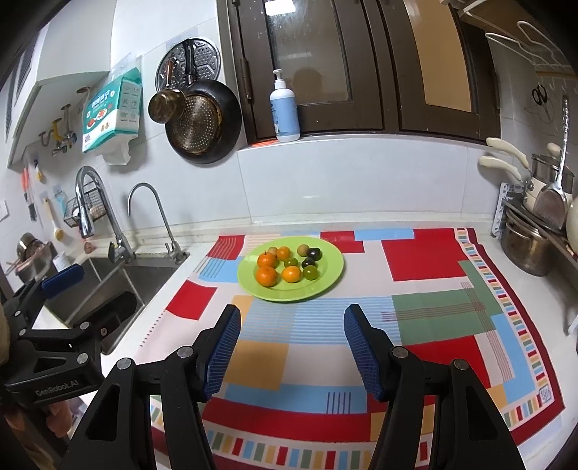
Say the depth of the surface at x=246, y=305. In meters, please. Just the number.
0.392

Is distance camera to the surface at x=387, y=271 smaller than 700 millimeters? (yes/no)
Yes

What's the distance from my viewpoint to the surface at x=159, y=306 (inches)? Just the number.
16.1

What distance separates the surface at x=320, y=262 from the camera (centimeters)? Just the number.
46.7

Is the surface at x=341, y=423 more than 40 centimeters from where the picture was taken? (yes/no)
No

